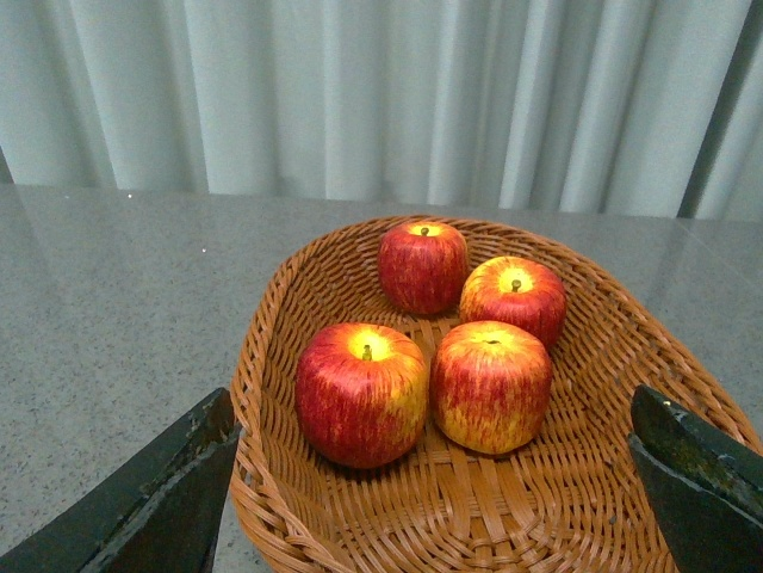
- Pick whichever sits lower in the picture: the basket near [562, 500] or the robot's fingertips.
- the basket near [562, 500]
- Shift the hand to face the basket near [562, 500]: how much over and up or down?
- 8.2 centimetres to the right, 13.9 centimetres down
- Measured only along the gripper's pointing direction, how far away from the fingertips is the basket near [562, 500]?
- 7.6 centimetres
